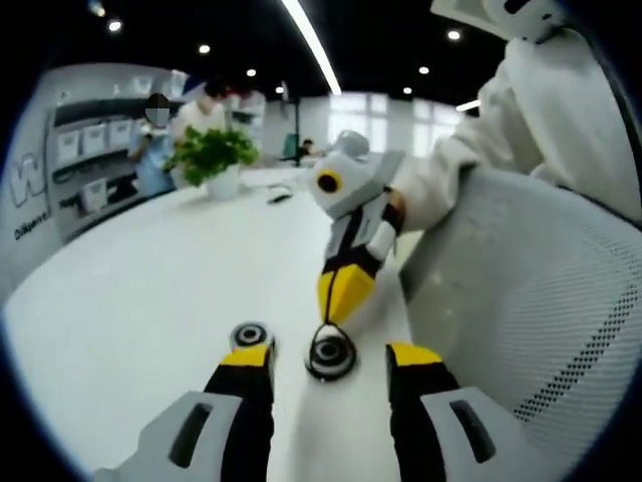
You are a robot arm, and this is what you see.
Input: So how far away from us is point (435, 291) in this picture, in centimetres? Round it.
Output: 24 cm
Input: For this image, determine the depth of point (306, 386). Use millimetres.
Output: 149 mm
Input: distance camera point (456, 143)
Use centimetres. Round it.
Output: 25 cm
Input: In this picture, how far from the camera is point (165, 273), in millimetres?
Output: 283 mm
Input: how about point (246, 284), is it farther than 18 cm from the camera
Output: Yes
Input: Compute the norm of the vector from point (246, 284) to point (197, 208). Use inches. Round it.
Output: 21 in
